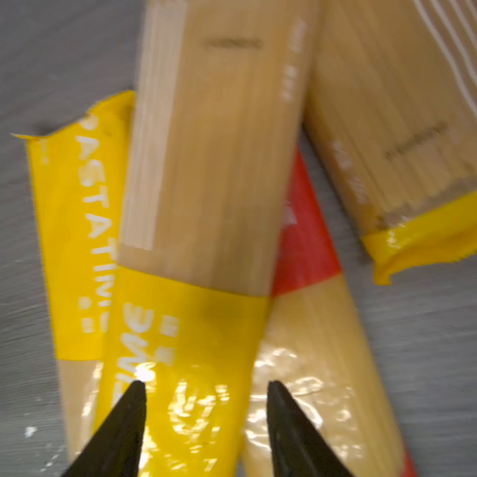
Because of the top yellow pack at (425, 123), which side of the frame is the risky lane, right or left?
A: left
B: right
B
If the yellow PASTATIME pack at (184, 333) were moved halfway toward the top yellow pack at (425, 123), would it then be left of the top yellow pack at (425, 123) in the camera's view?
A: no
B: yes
B
